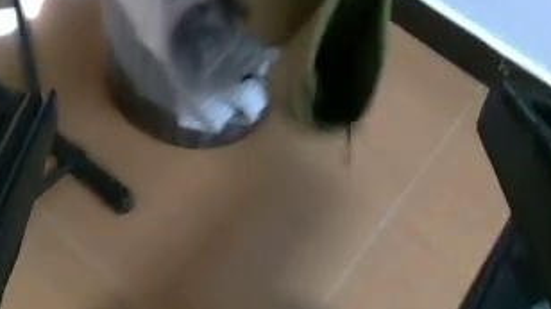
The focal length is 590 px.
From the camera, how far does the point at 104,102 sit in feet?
3.19

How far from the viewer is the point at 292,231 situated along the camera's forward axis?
96.3cm

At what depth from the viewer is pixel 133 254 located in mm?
874

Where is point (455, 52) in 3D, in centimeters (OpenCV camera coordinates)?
(38.4, -22.6, 130.6)

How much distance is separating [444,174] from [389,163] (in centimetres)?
10.8

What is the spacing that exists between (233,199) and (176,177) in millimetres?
99

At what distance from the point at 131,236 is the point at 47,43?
15.35 inches

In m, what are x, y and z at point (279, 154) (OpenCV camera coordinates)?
(0.003, -0.004, 1.026)

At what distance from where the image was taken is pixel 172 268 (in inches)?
34.65

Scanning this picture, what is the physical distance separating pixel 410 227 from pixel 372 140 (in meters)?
0.17

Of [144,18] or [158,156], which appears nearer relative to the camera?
[144,18]

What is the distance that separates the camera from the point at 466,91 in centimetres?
122.2

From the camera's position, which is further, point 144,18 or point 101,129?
point 101,129

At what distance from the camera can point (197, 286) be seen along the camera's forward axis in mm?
879

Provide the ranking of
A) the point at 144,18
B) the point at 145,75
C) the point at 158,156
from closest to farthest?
the point at 144,18 < the point at 145,75 < the point at 158,156

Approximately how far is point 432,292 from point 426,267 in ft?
0.13

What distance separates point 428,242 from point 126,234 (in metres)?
0.51

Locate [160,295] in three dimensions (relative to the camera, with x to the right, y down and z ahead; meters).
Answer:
(-0.171, 0.203, 0.857)

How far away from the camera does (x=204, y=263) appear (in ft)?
2.95

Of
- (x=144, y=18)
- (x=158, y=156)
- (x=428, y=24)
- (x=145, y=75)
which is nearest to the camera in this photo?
(x=144, y=18)

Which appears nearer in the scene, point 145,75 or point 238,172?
point 145,75

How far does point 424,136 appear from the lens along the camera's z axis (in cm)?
113.6

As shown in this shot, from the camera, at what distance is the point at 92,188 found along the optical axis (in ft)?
2.93
